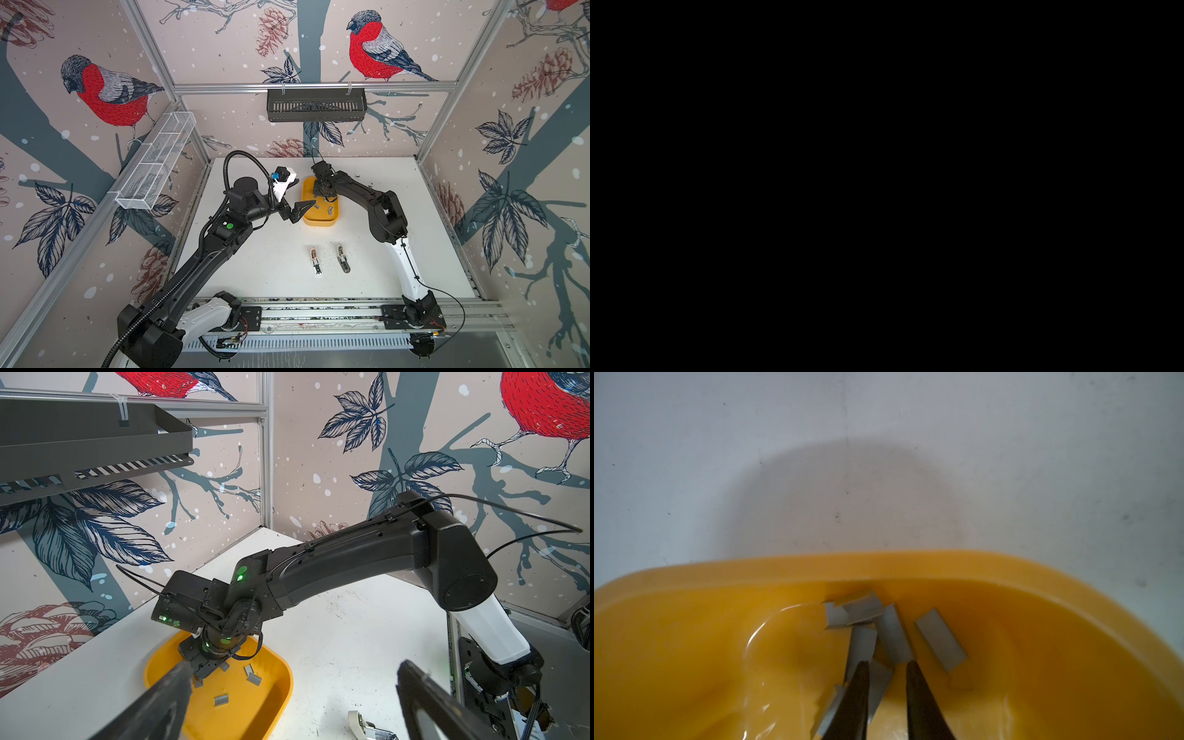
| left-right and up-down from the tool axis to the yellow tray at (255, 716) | 6 cm left / 32 cm down |
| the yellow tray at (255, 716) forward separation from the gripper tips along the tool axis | 14 cm |
